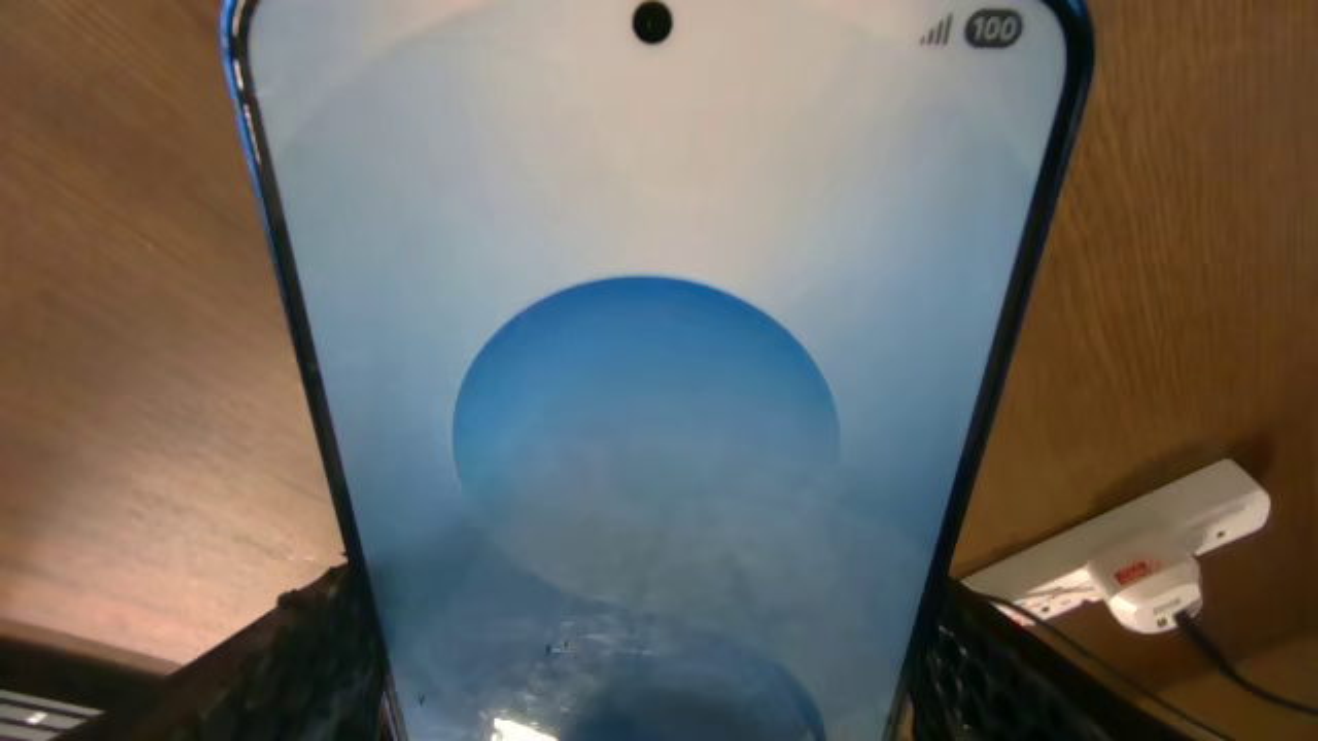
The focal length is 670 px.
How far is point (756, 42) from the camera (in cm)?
5.7
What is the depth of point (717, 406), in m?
0.07
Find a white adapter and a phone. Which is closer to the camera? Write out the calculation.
White adapter: at (1119, 558), depth ≈ 38.2 cm
Phone: at (655, 223), depth ≈ 6.3 cm
Compare the depths: 6.3 < 38.2
Closer to the camera: phone
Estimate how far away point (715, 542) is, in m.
0.08
